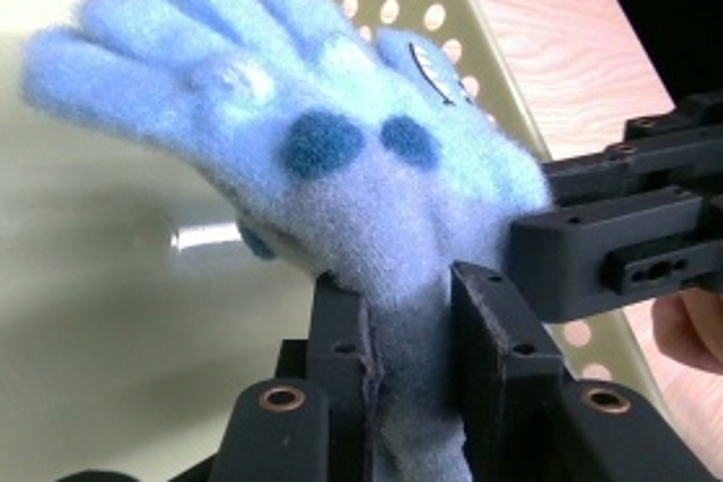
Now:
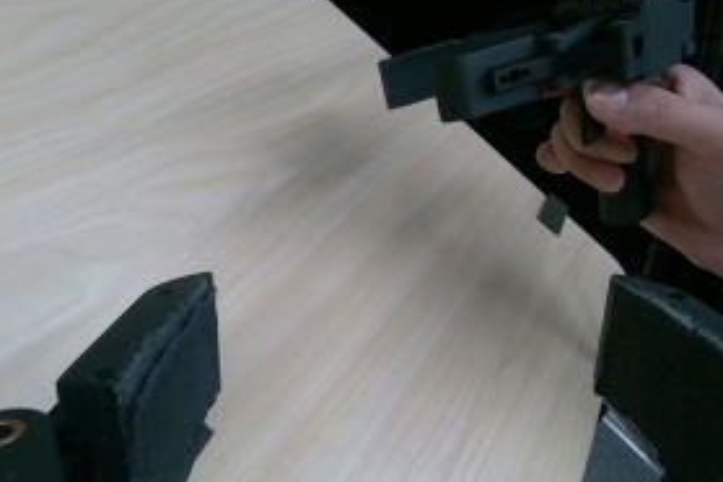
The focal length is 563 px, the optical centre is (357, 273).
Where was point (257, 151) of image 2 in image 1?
hidden
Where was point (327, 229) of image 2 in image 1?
hidden
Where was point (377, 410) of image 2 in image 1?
hidden
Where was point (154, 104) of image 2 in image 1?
[596, 118]
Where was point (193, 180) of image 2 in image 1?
hidden
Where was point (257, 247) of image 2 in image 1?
hidden
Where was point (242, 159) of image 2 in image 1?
hidden
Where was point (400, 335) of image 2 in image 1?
hidden
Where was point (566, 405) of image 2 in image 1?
out of view
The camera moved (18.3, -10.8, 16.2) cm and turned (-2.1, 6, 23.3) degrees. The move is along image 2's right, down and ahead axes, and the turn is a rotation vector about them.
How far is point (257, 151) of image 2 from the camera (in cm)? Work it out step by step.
Same point in image 1: hidden, so can't triangulate
Estimated depth ≈ 31.2 cm
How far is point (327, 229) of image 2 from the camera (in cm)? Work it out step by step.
Same point in image 1: hidden, so can't triangulate
Estimated depth ≈ 30.5 cm
